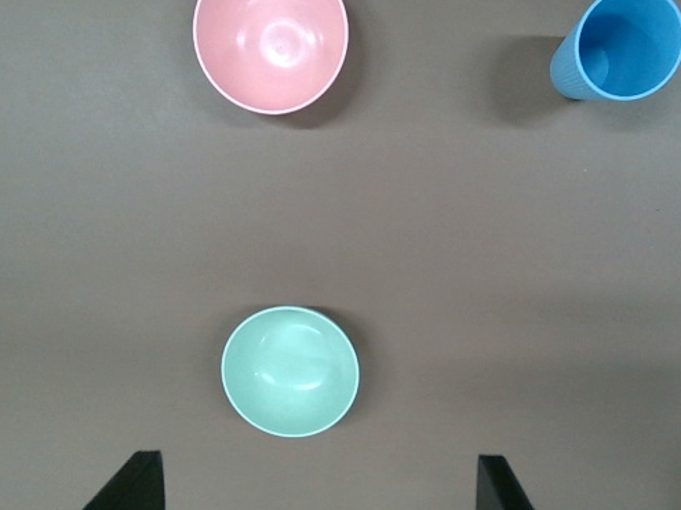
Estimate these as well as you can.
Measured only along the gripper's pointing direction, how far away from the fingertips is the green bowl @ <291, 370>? 394 mm.
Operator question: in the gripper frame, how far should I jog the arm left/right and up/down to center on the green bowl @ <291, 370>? Left 58 mm / down 90 mm.
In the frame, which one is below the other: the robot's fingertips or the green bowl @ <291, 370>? The robot's fingertips.
